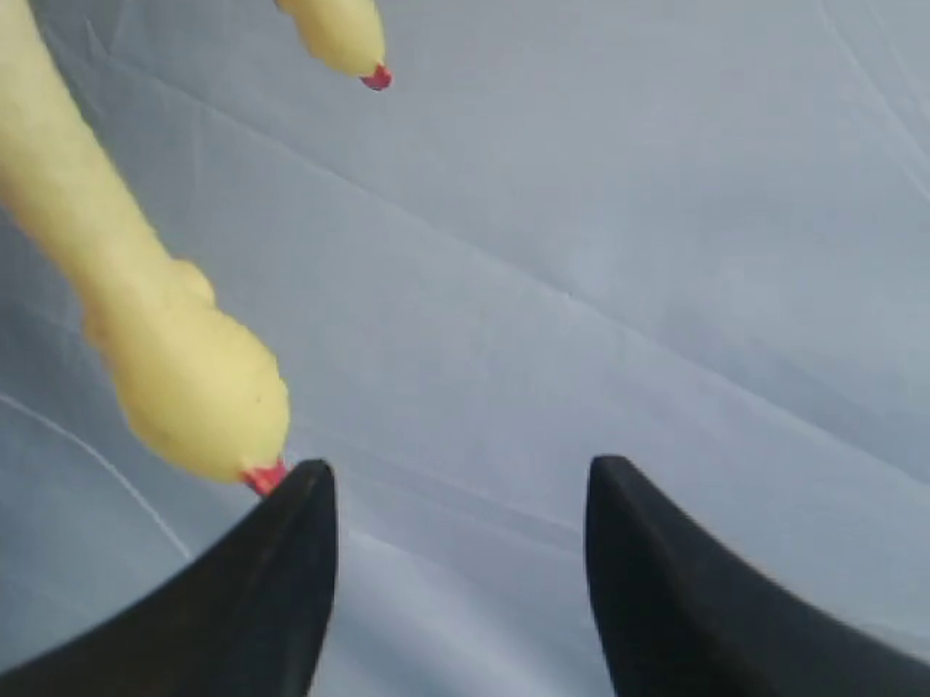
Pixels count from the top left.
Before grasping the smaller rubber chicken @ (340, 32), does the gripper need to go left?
Yep
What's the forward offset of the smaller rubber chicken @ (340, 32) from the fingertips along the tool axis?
240 millimeters
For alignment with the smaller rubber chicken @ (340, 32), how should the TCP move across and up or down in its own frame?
50 millimeters to the left, then 79 millimeters up
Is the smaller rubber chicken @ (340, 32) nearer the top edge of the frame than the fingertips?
Yep
